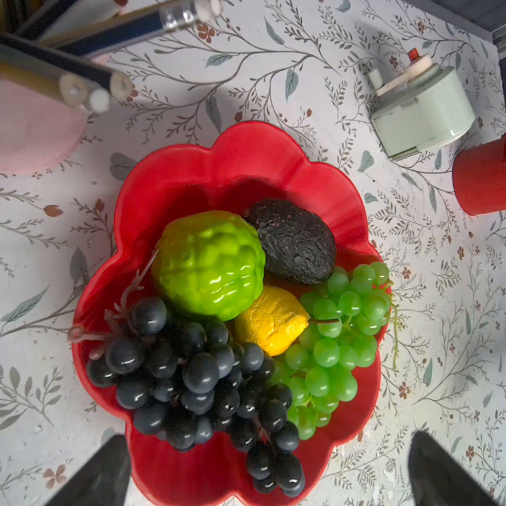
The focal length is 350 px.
(1) Does the end effector need a leftward or rightward shift to align with the red flower-shaped fruit bowl at (190, 179)? Answer in a sentence.
Solution: For the red flower-shaped fruit bowl at (190, 179), it's left.
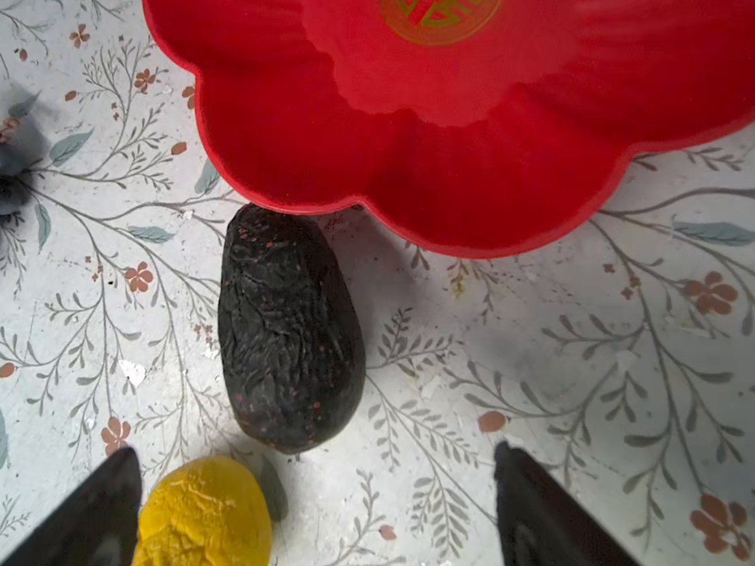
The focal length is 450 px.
(2) Does the end effector need a leftward or rightward shift to align with the red flower-shaped fruit bowl at (453, 83)? Answer in a sentence.
Solution: For the red flower-shaped fruit bowl at (453, 83), it's right.
